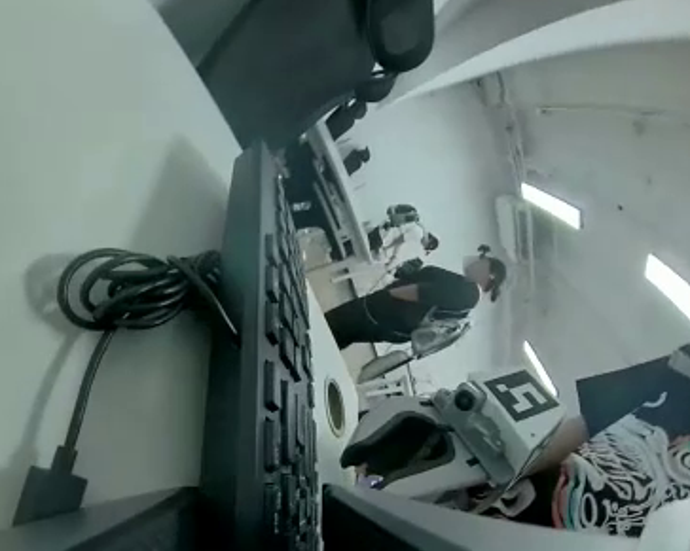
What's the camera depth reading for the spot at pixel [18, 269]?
5.2 centimetres.

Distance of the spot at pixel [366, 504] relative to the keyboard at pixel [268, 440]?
3.8 centimetres.

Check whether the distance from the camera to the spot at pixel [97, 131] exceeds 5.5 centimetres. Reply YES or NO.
YES.

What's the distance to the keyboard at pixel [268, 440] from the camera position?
8.1 centimetres.

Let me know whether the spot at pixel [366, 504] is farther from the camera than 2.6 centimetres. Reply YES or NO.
YES.

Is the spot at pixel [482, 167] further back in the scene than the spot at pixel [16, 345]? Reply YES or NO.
YES.

